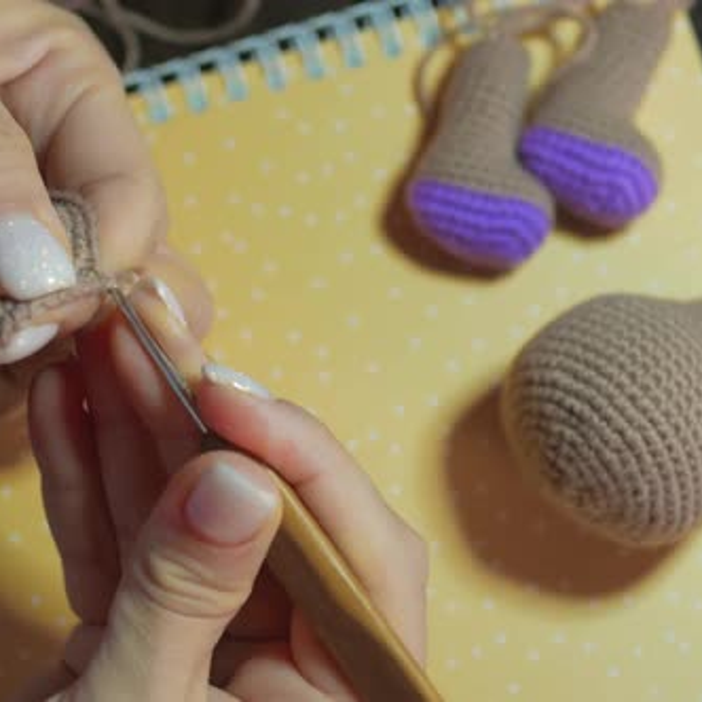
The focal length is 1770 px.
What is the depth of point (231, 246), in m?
0.385
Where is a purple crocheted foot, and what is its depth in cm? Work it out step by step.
Pixel: (478, 223)
Opposite edges: (409, 201), (542, 242)
Size in pixels = sqrt((542 - 409)^2 + (242 - 201)^2) = 139 px
True size: about 2.9 cm
Distance = focal length * true size / size in pixels = 1770 * 2.9 / 139 = 36.9 cm
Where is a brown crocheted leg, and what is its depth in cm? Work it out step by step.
Pixel: (481, 163)
Opposite edges: (478, 265), (485, 41)
Size in pixels = sqrt((485 - 478)^2 + (265 - 41)^2) = 224 px
True size: about 4.7 cm
Distance = focal length * true size / size in pixels = 1770 * 4.7 / 224 = 37.1 cm
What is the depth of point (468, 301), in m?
0.383
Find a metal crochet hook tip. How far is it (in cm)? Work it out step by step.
Pixel: (159, 358)
Opposite edges: (113, 286), (210, 434)
Size in pixels = sqrt((210 - 113)^2 + (434 - 286)^2) = 177 px
True size: about 2.9 cm
Distance = focal length * true size / size in pixels = 1770 * 2.9 / 177 = 29.0 cm
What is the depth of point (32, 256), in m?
0.285
